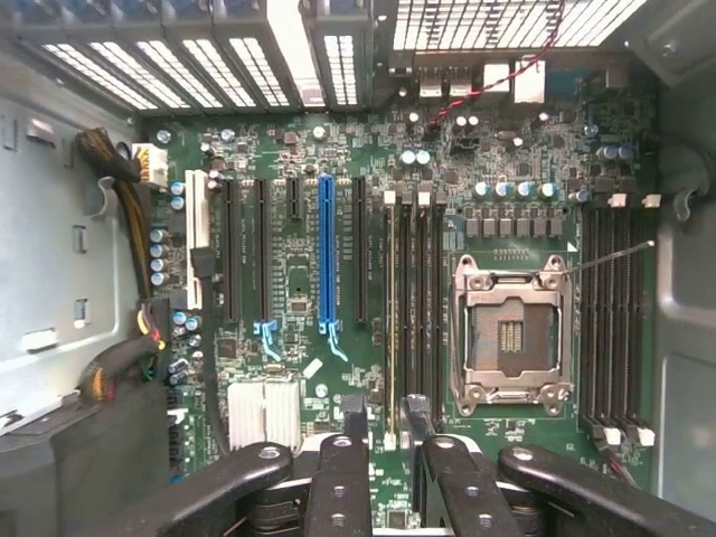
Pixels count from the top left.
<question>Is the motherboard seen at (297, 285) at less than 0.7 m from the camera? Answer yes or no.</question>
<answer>yes</answer>
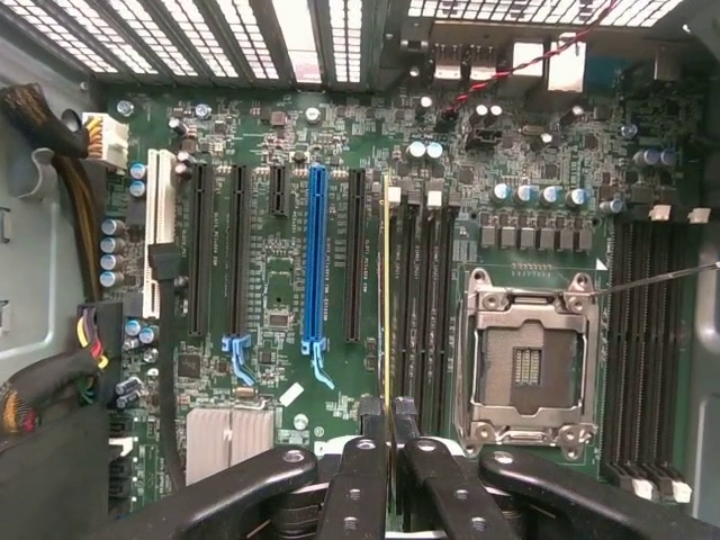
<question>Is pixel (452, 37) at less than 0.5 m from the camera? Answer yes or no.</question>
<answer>yes</answer>
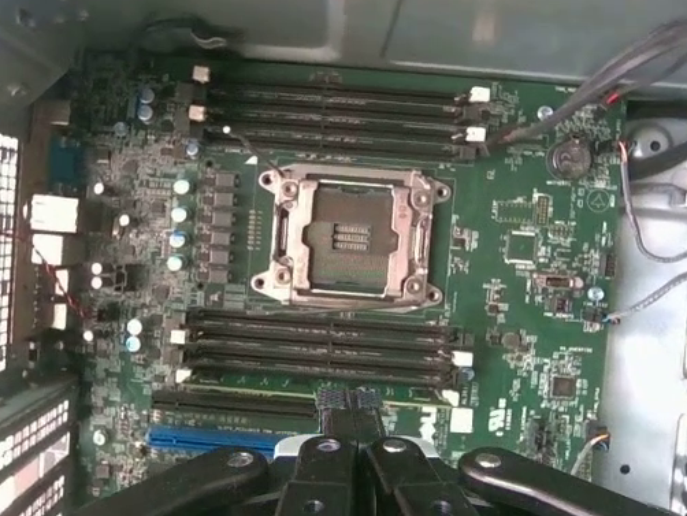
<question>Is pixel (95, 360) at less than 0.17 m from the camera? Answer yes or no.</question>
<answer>no</answer>
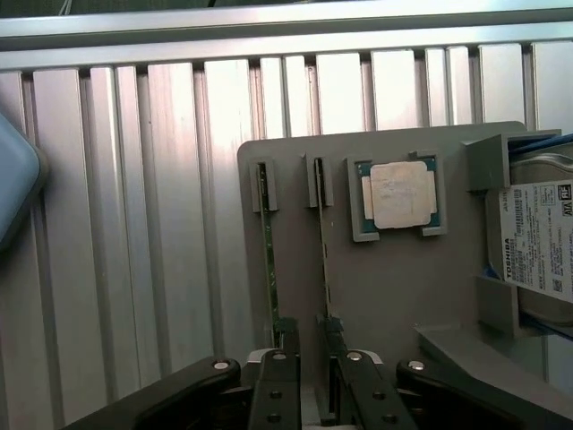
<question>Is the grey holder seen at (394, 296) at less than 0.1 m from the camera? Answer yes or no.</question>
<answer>no</answer>
